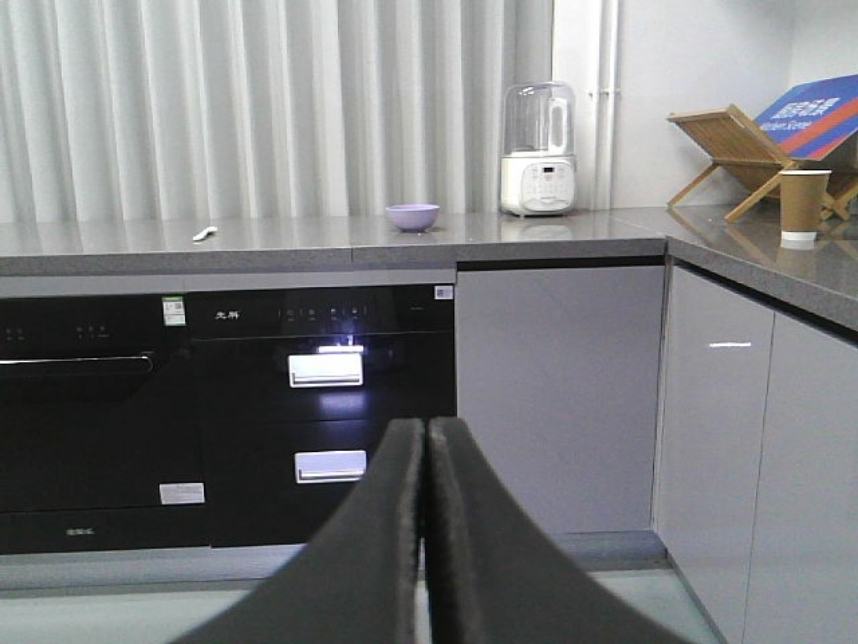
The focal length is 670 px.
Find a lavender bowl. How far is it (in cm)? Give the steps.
Pixel: (412, 216)
Endpoints: (388, 218), (436, 218)
Size in pixels = 436 - 388 = 48 px
True size ≈ 11.6 cm
Distance from the camera = focal length · true size / size in pixels = 670 · 11.6 / 48 = 161.9 cm
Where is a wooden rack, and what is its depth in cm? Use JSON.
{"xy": [731, 150], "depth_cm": 176.7}
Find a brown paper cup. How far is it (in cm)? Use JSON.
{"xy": [805, 204], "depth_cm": 126.2}
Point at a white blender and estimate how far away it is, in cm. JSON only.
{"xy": [538, 130], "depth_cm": 186.3}
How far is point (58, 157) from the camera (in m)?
2.030
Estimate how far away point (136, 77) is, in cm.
198.1
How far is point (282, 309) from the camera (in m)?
1.453
